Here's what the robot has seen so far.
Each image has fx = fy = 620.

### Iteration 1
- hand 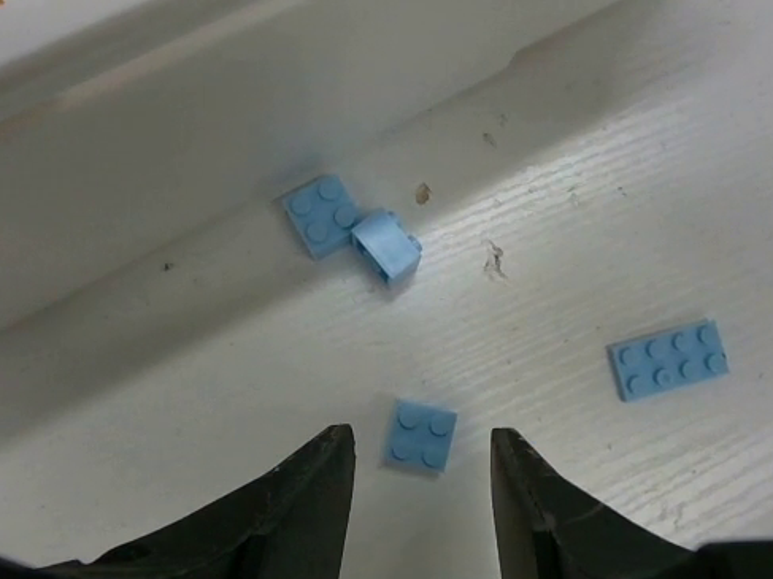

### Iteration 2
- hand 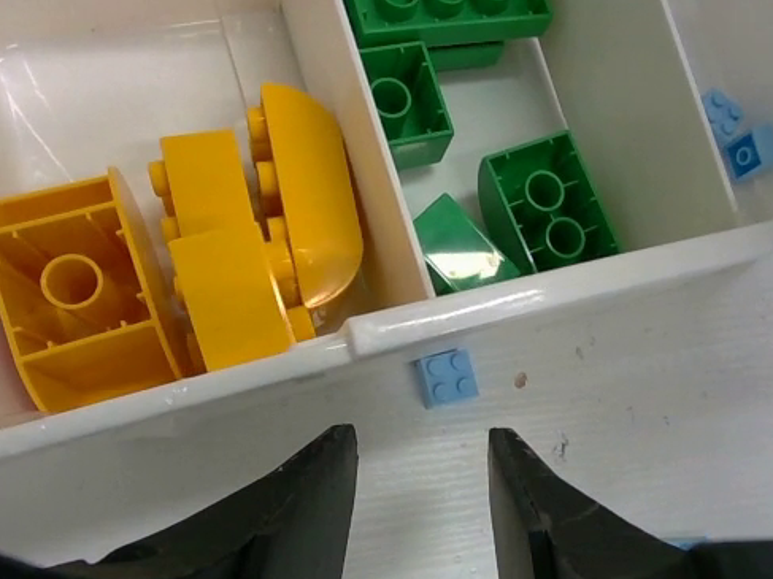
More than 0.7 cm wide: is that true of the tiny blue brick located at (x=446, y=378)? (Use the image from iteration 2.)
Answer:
yes
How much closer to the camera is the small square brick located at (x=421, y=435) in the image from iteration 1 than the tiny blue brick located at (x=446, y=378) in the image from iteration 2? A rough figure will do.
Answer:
3 cm
